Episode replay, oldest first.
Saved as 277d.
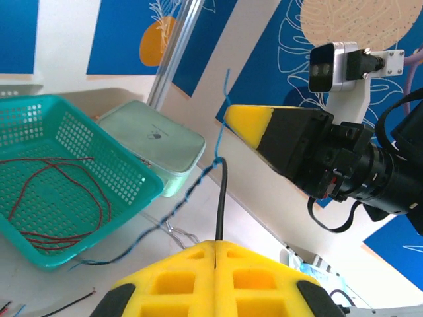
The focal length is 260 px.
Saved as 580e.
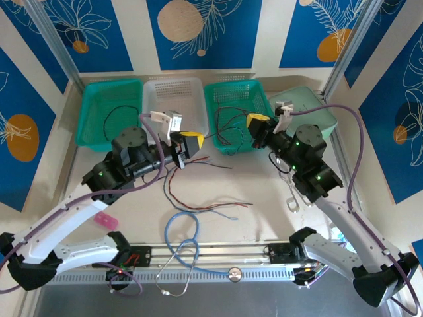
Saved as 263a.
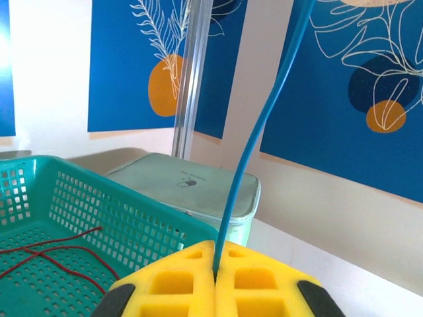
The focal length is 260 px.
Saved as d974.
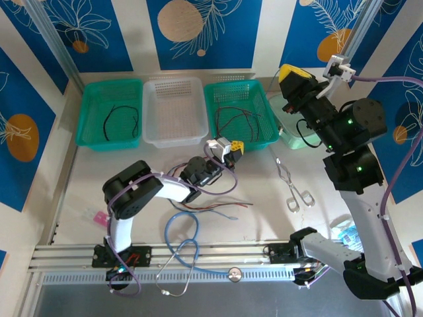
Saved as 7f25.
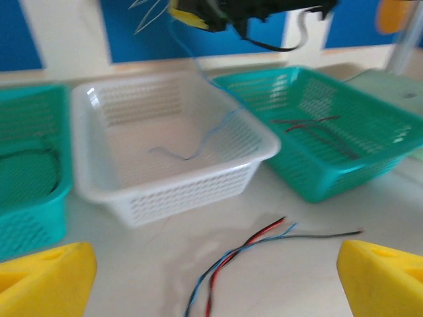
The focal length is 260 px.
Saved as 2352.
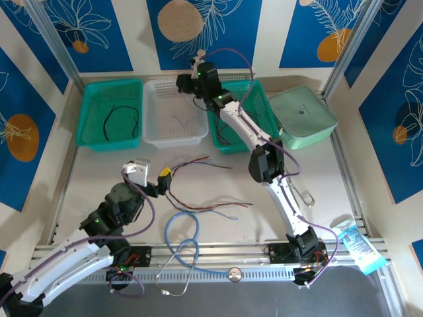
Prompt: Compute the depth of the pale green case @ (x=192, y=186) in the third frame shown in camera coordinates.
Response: About 46.5 centimeters

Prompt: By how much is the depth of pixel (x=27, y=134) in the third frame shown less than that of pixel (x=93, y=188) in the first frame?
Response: 12.4 centimeters

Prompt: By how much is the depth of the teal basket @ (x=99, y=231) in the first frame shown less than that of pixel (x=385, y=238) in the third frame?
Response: 10.1 centimeters

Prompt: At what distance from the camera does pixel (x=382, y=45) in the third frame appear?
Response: About 46.1 centimeters

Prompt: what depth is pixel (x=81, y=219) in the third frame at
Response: About 38.6 centimeters

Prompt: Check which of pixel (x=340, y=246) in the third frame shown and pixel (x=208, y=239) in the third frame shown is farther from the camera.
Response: Pixel (x=340, y=246) in the third frame shown

